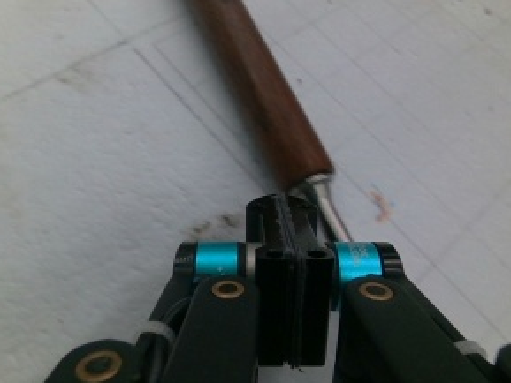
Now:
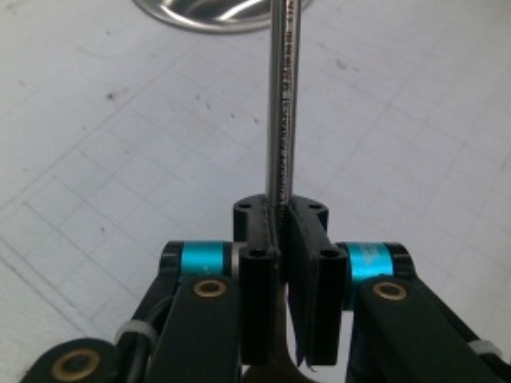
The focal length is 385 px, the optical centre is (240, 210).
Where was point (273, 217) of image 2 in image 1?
on the gripper
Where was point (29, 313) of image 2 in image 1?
[199, 156]
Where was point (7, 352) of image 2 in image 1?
[169, 197]
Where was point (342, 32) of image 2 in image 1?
out of view
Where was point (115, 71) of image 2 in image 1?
out of view
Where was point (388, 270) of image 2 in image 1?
on the gripper
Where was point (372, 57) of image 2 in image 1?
out of view
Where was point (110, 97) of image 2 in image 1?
out of view
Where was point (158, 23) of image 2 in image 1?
out of view
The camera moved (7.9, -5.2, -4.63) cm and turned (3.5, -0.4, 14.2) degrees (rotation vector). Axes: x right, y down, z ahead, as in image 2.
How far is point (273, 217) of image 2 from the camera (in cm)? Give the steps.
In image 1: it moves with the camera, so can't triangulate
Depth ≈ 9.8 cm
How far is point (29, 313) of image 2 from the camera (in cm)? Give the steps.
In image 1: (199, 156)
Lens distortion: small
Without the rotation = (199, 156) rotated by (-3.5, 0.4, -14.2) degrees = (193, 191)
Shift in x = 193 - 29 = 164 px
Pixels from centre = 193 - 240 = -47 px
Depth = (focal length · move right - pixels from centre · move ahead) / shift = (385 · 7.9 - (-47) · (-4.63)) / 164 = (3041.5 - 217.61) / 164 = 2823.89 / 164 = 17.2 cm
